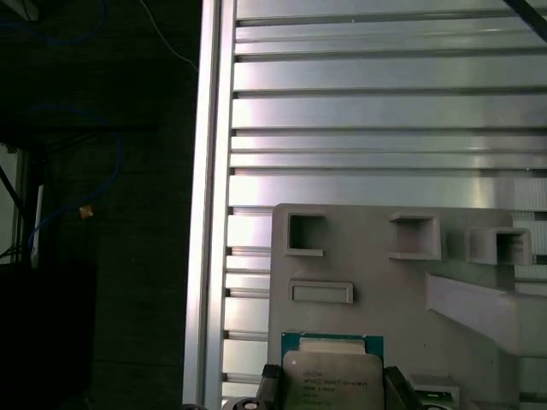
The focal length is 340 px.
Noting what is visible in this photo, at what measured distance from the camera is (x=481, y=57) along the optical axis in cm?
32.1

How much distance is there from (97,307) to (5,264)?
30.1 cm

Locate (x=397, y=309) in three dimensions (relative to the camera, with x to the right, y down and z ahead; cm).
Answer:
(11.1, 9.1, 30.5)

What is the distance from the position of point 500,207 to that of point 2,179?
131.4 centimetres

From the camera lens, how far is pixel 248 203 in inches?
12.84

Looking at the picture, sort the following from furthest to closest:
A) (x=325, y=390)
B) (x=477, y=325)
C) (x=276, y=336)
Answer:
(x=276, y=336)
(x=477, y=325)
(x=325, y=390)

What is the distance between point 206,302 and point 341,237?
0.143m

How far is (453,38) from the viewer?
1.064ft

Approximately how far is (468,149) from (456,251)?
0.316 feet

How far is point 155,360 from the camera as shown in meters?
1.087

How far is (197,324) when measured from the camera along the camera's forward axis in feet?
1.051

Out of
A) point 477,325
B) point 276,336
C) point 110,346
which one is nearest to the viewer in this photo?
point 477,325

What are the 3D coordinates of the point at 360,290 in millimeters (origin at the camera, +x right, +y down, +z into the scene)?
(78, 75, 309)

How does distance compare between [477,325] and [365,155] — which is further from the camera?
[365,155]

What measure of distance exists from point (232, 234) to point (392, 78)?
0.216m

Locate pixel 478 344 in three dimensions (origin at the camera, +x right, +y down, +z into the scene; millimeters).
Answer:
(179, 119, 295)

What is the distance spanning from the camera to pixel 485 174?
311 mm

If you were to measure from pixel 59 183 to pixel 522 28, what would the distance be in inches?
51.98

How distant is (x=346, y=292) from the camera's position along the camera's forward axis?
11.73 inches

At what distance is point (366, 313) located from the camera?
30.7cm

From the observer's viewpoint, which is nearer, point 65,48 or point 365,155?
point 365,155

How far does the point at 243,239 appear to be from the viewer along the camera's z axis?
1.061ft

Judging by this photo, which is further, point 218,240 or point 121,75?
point 121,75
